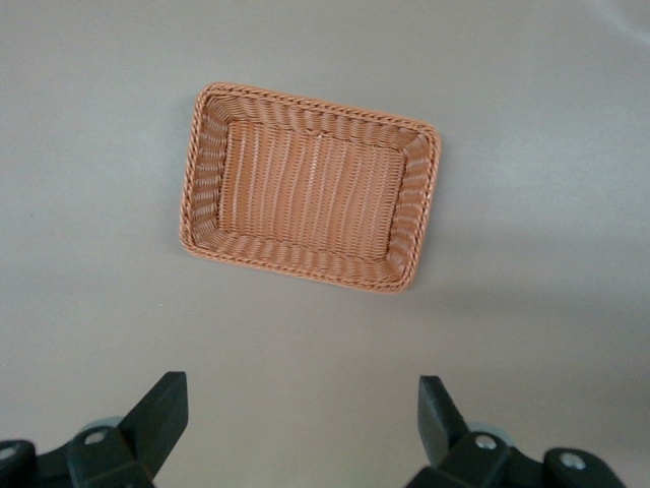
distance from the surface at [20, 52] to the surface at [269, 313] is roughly 544 millimetres
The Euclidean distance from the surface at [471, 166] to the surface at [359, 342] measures 329 millimetres.
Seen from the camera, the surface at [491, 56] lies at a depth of 578 millimetres.
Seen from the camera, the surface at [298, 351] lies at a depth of 647 millimetres.
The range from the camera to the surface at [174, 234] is 623 millimetres.
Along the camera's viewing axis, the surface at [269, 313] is 639 millimetres out.
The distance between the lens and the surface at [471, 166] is 601 millimetres.
